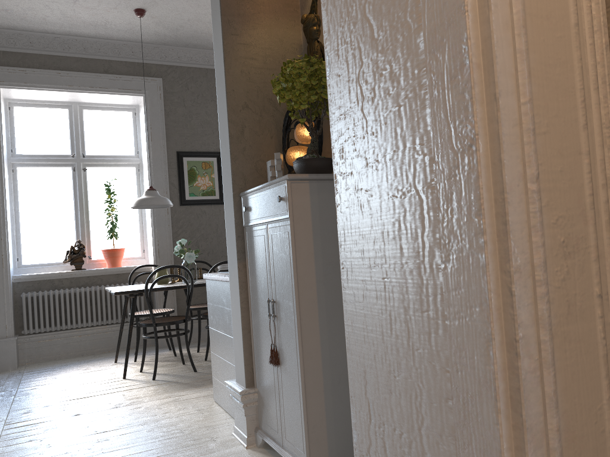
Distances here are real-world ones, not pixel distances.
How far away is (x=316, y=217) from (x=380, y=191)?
140cm

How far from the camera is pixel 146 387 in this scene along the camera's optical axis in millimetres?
4055

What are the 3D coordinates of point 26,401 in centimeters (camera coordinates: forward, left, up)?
(386, 221, -127)

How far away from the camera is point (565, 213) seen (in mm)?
642

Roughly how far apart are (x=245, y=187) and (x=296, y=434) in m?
1.24

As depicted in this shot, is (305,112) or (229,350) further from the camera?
(229,350)

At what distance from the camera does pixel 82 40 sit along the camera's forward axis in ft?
18.0

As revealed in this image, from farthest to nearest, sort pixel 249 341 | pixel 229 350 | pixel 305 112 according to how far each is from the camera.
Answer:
pixel 229 350
pixel 249 341
pixel 305 112

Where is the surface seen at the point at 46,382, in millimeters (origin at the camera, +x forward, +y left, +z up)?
(4433, 2361, -1299)

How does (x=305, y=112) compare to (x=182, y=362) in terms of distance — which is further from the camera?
(x=182, y=362)

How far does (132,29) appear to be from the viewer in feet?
17.5

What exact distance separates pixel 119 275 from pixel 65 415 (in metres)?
2.54

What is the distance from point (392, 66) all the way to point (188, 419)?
2942 mm

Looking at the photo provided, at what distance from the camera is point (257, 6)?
284 cm

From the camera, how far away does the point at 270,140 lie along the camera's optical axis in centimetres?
283

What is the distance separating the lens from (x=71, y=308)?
5.57 m

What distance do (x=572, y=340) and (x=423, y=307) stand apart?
190 millimetres

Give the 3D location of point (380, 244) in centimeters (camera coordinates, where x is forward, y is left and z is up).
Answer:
(82, -8, -2)

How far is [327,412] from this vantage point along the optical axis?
2.18 meters

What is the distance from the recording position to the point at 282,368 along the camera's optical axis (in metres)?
2.35

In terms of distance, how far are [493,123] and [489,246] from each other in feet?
0.47

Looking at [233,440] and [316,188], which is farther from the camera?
[233,440]

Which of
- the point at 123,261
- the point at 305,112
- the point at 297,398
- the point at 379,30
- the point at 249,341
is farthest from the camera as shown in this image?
the point at 123,261
